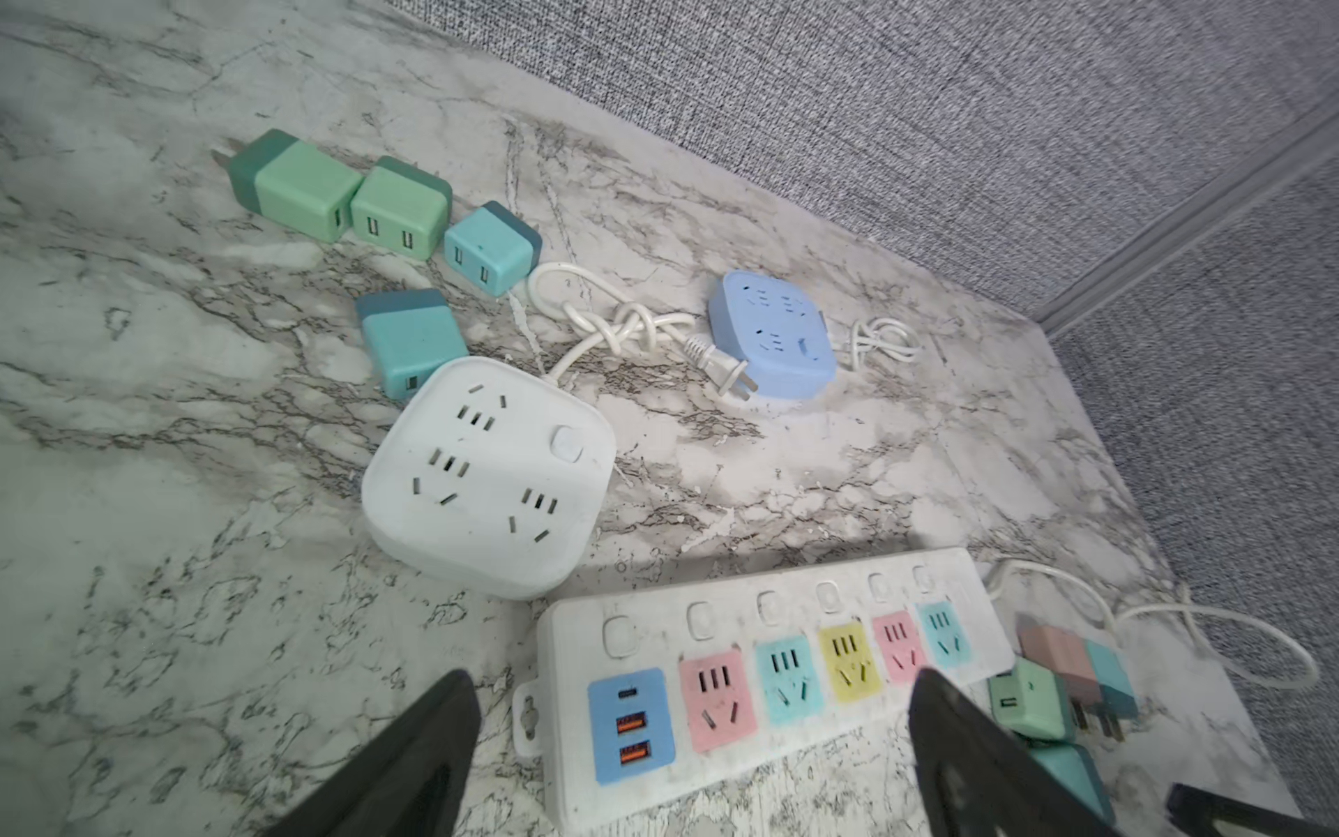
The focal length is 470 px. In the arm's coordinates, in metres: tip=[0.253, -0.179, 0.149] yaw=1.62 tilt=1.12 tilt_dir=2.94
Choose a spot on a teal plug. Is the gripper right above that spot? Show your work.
Teal plug: pixel (411, 333)
Spot straight below the gripper: (553, 723)
Error right in the image: about -0.092 m
Error up in the image: about 0.152 m
Image right, in the arm's axes = (cos(yaw), sin(yaw)) = (cos(1.62), sin(1.62)) = (-0.049, 0.999)
Image up, in the arm's axes = (-sin(yaw), cos(yaw)) = (-0.999, -0.049)
Move = error right * image right + error up * image up = -0.092 * (-0.049, 0.999) + 0.152 * (-0.999, -0.049) = (-0.147, -0.099) m
Goal = tip + move = (0.253, -0.179) + (-0.147, -0.099) = (0.106, -0.278) m
Length of the move = sqrt((-0.147)^2 + (-0.099)^2) = 0.177 m
Lined up (within 0.02 m)? 0.177 >= 0.02, so no
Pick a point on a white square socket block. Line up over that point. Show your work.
White square socket block: pixel (485, 480)
Spot straight below the gripper: (553, 723)
Error right in the image: about -0.043 m
Error up in the image: about 0.085 m
Image right, in the arm's axes = (cos(yaw), sin(yaw)) = (cos(1.62), sin(1.62)) = (-0.049, 0.999)
Image up, in the arm's axes = (-sin(yaw), cos(yaw)) = (-0.999, -0.049)
Move = error right * image right + error up * image up = -0.043 * (-0.049, 0.999) + 0.085 * (-0.999, -0.049) = (-0.083, -0.047) m
Goal = tip + move = (0.253, -0.179) + (-0.083, -0.047) = (0.170, -0.226) m
Length of the move = sqrt((-0.083)^2 + (-0.047)^2) = 0.095 m
Already lined up (within 0.02 m)? 0.095 >= 0.02, so no
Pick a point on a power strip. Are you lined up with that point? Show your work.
Power strip: pixel (690, 681)
Spot straight below the gripper: (553, 723)
Error right in the image: about 0.057 m
Error up in the image: about 0.016 m
Image right, in the arm's axes = (cos(yaw), sin(yaw)) = (cos(1.62), sin(1.62)) = (-0.049, 0.999)
Image up, in the arm's axes = (-sin(yaw), cos(yaw)) = (-0.999, -0.049)
Move = error right * image right + error up * image up = 0.057 * (-0.049, 0.999) + 0.016 * (-0.999, -0.049) = (-0.019, 0.056) m
Goal = tip + move = (0.253, -0.179) + (-0.019, 0.056) = (0.234, -0.123) m
Length of the move = sqrt((-0.019)^2 + 0.056^2) = 0.059 m
Lined up (within 0.02 m)? 0.059 >= 0.02, so no
